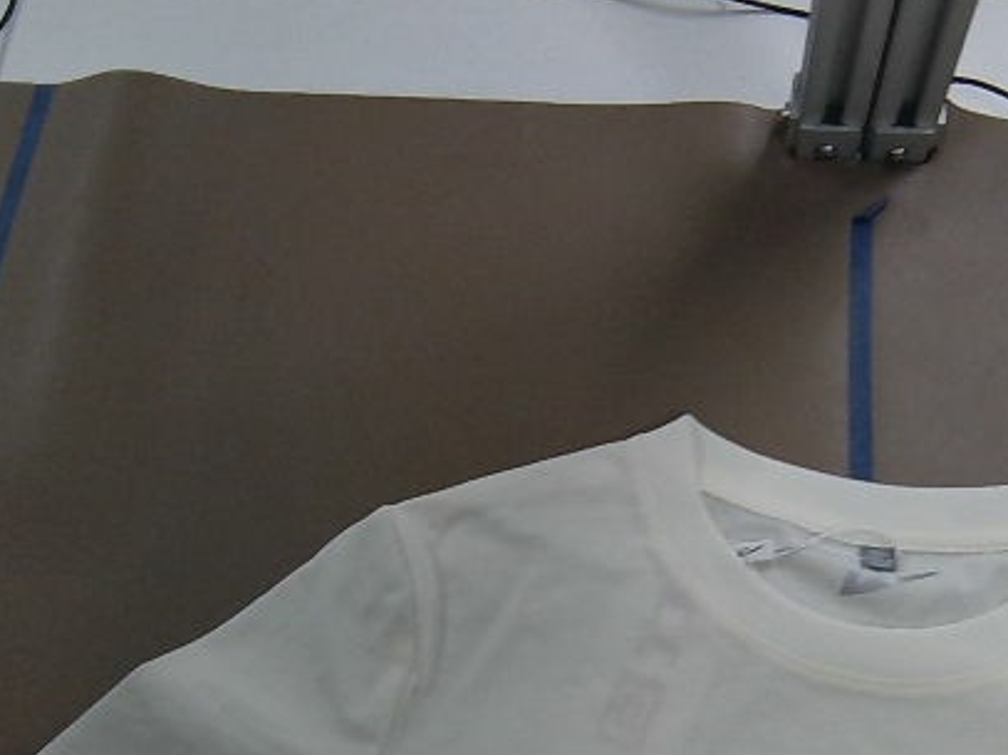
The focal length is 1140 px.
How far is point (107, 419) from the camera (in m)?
0.50
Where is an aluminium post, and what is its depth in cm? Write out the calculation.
Location: (887, 33)
Edges: (807, 12), (965, 44)
Size in the image = √((965 - 807)² + (44 - 12)²) = 161 px
Actual size ≈ 6.6 cm
Distance from the camera = focal length × actual size / size in the image = 1140 × 6.6 / 161 = 46.7 cm
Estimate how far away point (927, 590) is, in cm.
45.6
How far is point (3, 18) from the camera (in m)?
0.72
